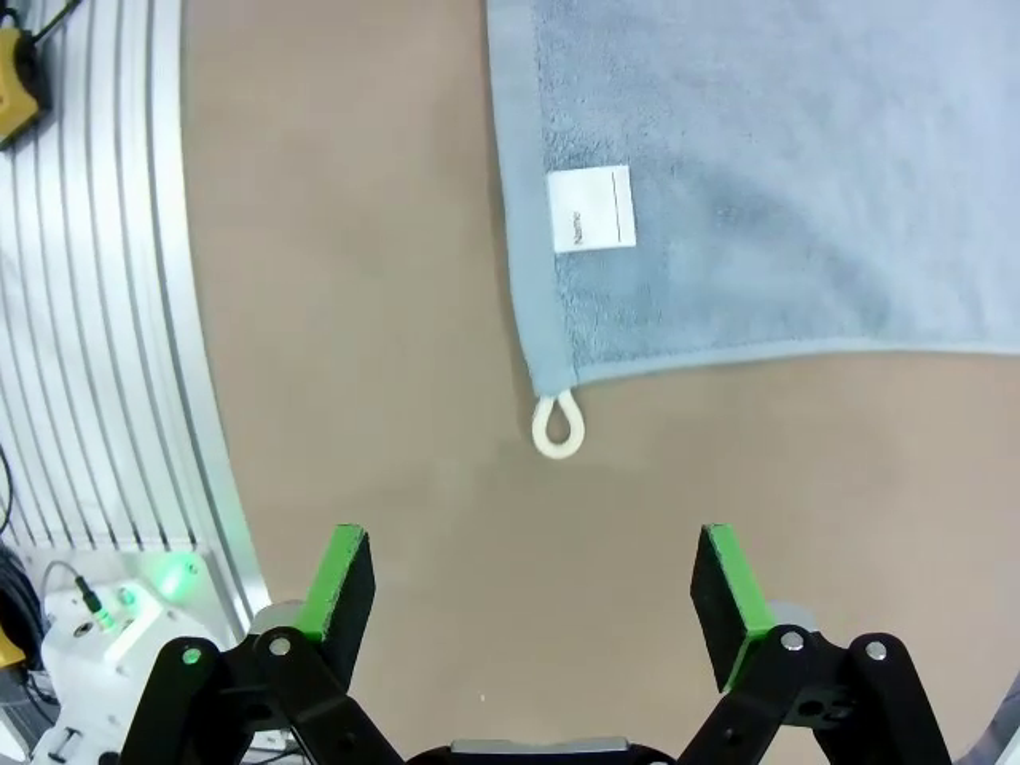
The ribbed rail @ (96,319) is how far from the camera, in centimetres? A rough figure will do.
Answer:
36
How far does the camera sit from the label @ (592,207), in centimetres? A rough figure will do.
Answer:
22
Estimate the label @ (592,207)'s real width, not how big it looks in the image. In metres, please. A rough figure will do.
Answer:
0.03
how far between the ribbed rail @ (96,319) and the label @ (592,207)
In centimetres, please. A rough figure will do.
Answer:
38
